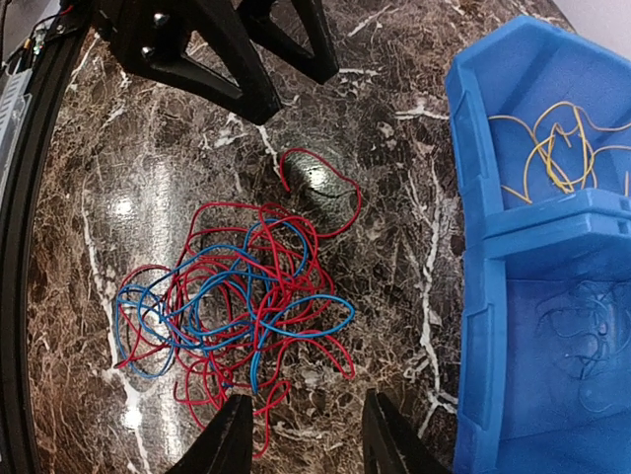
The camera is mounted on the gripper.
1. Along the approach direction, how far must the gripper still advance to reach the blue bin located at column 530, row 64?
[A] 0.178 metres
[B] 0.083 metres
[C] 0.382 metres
[A] 0.178 metres
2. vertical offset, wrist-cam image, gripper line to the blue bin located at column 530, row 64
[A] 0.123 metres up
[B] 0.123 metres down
[A] 0.123 metres up
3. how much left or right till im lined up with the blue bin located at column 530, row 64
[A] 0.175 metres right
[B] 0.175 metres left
[A] 0.175 metres right
